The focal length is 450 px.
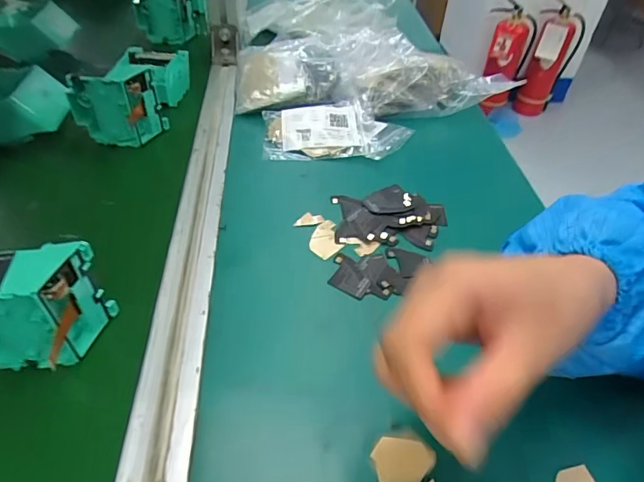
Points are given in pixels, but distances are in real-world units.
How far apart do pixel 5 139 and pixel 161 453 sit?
375 millimetres

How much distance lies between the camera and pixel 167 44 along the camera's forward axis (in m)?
0.653

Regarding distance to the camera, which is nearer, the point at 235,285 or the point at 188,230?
the point at 235,285

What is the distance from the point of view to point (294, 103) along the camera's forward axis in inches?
19.78

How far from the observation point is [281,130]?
0.471 m

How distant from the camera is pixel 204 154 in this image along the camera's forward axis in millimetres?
458

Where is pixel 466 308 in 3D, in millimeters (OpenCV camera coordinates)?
(59, 27, 180)

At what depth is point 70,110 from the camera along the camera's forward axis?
45.0cm

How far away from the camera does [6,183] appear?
18.60 inches

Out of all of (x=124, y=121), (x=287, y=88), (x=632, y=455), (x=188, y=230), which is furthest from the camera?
(x=287, y=88)

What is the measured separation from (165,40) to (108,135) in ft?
0.850

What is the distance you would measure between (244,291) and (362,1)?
0.525 meters

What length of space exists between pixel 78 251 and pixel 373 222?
22.5 centimetres

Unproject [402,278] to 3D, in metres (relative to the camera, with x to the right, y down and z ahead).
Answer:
(0.062, 0.029, 0.345)

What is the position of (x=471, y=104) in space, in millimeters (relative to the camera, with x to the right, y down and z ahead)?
(176, -160, 517)

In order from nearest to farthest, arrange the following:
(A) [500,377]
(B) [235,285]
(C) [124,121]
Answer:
(A) [500,377] → (B) [235,285] → (C) [124,121]

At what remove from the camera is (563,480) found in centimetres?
25.1

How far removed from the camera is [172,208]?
1.585 feet

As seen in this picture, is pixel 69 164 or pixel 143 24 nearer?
pixel 69 164

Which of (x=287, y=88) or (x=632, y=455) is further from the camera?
(x=287, y=88)

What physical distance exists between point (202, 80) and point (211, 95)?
96mm

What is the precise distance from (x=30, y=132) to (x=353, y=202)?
1.083ft

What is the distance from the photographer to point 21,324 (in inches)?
10.38
